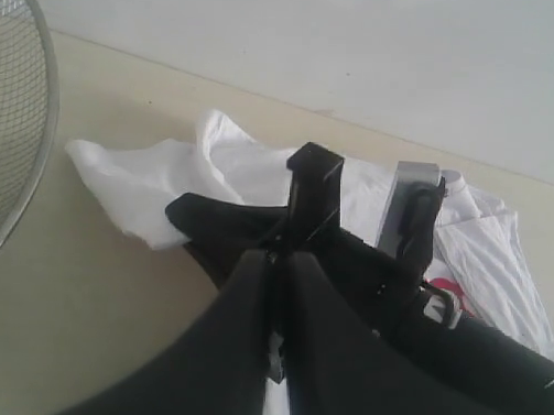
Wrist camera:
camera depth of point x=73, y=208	399mm
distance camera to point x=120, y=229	390mm
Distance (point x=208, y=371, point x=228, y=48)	479mm
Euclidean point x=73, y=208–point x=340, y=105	322mm
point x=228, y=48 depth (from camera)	514mm
